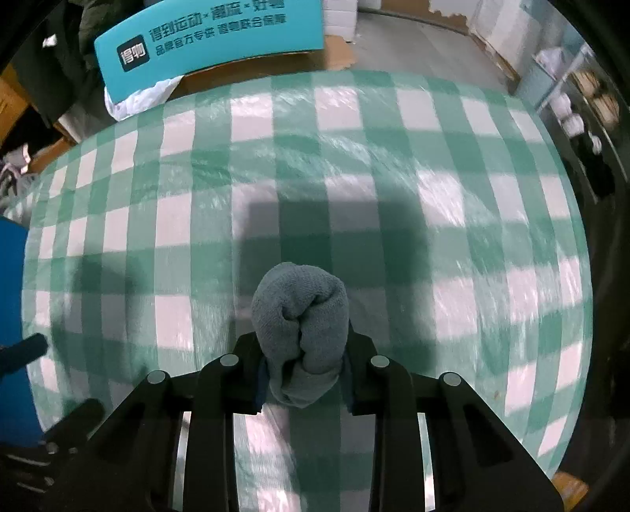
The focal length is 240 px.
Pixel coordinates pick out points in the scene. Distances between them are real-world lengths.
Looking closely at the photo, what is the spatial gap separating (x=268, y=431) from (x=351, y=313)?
8.9 cm

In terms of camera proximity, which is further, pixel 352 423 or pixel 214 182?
pixel 214 182

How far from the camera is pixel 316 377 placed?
0.088 m

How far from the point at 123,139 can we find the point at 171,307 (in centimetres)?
15.6

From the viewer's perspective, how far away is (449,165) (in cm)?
13.5

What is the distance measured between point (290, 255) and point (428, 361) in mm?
105

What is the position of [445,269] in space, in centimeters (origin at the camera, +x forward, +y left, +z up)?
(12.9, -8.5, -0.9)

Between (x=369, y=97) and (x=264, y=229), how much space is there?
0.385ft

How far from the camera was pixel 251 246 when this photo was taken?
0.466ft

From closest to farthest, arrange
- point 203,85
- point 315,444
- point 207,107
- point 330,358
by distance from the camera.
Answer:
point 330,358 → point 315,444 → point 207,107 → point 203,85

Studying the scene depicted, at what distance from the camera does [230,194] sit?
0.147 meters

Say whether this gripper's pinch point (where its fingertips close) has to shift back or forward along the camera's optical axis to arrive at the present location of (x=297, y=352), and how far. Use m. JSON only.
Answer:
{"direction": "back", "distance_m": 0.043}

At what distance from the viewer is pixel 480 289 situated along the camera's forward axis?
12.4cm

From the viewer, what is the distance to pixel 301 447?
4.47 inches

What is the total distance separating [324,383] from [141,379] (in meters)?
0.135

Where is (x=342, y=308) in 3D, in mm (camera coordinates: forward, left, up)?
(85, -13, -19)

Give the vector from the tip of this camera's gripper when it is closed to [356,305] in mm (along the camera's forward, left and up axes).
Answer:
(3, -28, 8)

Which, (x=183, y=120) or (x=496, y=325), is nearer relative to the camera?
(x=496, y=325)

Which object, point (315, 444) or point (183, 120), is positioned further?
point (183, 120)

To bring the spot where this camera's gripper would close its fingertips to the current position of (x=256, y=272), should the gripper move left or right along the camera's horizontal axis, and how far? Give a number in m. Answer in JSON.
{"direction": "left", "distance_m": 0.030}

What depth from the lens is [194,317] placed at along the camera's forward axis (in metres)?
0.136

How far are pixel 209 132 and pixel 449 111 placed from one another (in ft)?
0.587

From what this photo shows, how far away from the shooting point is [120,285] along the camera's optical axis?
0.141 m

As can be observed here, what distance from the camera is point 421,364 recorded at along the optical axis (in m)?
0.120

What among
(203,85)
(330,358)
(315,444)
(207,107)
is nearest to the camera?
(330,358)

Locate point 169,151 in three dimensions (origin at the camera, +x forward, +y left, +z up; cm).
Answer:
(15.1, 10.2, 7.8)

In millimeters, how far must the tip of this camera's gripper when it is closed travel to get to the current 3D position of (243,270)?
47
